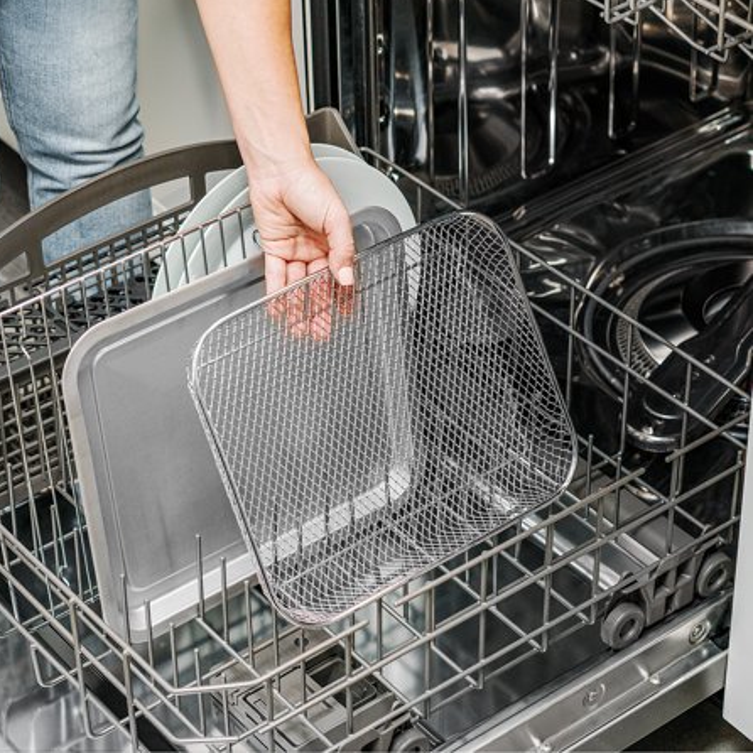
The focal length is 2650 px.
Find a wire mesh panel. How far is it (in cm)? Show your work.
Position in the image: (382, 416)
Edge pixels: (257, 557), (517, 277)
Apparent size = sqrt((517 - 257)**2 + (557 - 277)**2) = 382 px
True size ~ 30.7 cm
Depth = focal length * true size / apparent size = 2650 * 30.7 / 382 = 213.0 cm
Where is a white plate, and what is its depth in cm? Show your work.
Position in the image: (211, 237)
Edge pixels: (151, 292), (331, 144)
Apparent size = sqrt((331 - 151)**2 + (292 - 144)**2) = 233 px
True size ~ 18.9 cm
Depth = focal length * true size / apparent size = 2650 * 18.9 / 233 = 215.0 cm
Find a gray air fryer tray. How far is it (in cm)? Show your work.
Position in the image: (161, 448)
Edge pixels: (124, 630), (195, 282)
Apparent size = sqrt((195 - 124)**2 + (630 - 282)**2) = 355 px
True size ~ 28.0 cm
Depth = focal length * true size / apparent size = 2650 * 28.0 / 355 = 209.0 cm
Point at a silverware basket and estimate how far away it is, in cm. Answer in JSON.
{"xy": [31, 331], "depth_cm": 215.9}
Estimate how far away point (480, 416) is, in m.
2.165
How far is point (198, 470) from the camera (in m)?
2.130
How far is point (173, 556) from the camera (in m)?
2.143
